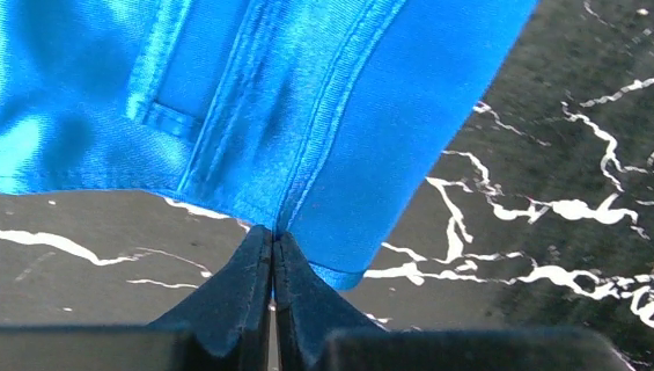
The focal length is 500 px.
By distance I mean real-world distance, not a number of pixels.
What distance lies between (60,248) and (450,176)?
0.153 m

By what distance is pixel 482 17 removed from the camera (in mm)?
141

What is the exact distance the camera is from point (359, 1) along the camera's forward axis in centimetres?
13.5

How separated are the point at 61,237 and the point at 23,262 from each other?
0.022 metres

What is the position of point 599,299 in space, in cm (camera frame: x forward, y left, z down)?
(23.3, -12.0, 5.0)

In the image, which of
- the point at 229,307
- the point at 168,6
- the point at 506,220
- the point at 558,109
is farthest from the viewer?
the point at 506,220

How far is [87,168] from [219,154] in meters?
0.044

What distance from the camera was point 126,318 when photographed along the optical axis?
0.208 m

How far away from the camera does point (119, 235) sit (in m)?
0.188

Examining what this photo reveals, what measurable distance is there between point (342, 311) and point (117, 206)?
12.5 cm

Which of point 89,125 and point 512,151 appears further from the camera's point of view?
point 512,151

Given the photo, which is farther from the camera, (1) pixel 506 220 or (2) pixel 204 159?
(1) pixel 506 220

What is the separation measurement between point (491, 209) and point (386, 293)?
56 millimetres

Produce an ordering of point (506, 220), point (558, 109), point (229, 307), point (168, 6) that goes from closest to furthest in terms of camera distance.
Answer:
point (229, 307) < point (168, 6) < point (558, 109) < point (506, 220)

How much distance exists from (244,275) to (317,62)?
0.064 metres

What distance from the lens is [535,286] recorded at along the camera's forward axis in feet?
0.737

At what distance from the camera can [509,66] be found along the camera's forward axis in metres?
0.169

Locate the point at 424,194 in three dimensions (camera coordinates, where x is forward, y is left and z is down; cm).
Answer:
(19.2, -3.6, 0.3)

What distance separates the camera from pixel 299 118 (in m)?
0.139

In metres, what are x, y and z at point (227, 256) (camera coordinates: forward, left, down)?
(0.199, 0.040, 0.029)

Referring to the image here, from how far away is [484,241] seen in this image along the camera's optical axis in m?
0.208

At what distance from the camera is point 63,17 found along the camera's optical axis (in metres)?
0.131
